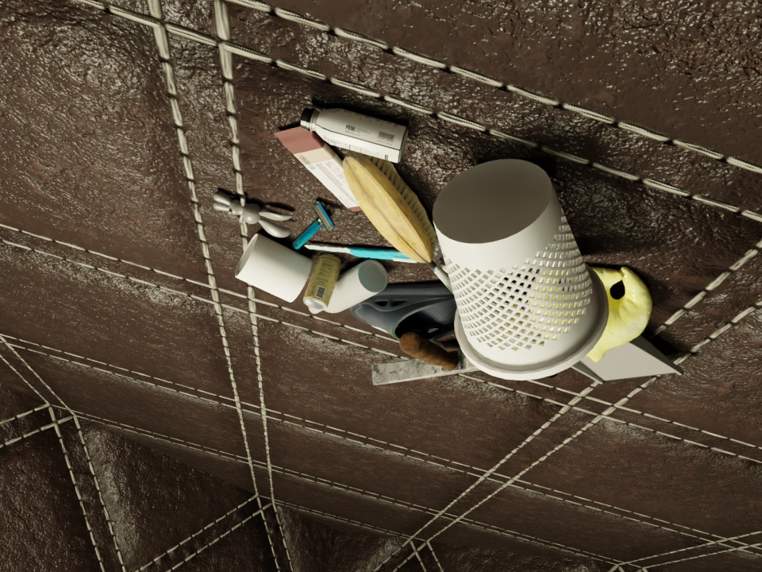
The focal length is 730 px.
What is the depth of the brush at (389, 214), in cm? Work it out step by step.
Edge pixels: (349, 152), (432, 260)
Actual span across the line of sight ≈ 17.0 cm
Span in pixels = √((432 - 349)² + (260 - 152)²) = 136 px
Distance from the camera = focal length · actual span / span in pixels = 730 · 17.0 / 136 = 91.2 cm
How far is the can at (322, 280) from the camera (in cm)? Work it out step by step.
Edge pixels: (331, 254), (312, 313)
Actual span across the line of sight ≈ 9.4 cm
Span in pixels = √((331 - 312)² + (313 - 254)²) = 62 px
Distance from the camera = focal length · actual span / span in pixels = 730 · 9.4 / 62 = 110.7 cm
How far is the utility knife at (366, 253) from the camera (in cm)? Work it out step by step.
Edge pixels: (304, 246), (410, 258)
Actual span across the line of sight ≈ 15.7 cm
Span in pixels = √((410 - 304)² + (258 - 246)²) = 107 px
Distance from the camera = focal length · actual span / span in pixels = 730 · 15.7 / 107 = 107.1 cm
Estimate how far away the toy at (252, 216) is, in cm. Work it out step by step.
Edge pixels: (213, 203), (290, 231)
Actual span across the line of sight ≈ 11.5 cm
Span in pixels = √((290 - 213)² + (231 - 203)²) = 82 px
Distance from the camera = focal length · actual span / span in pixels = 730 · 11.5 / 82 = 102.4 cm
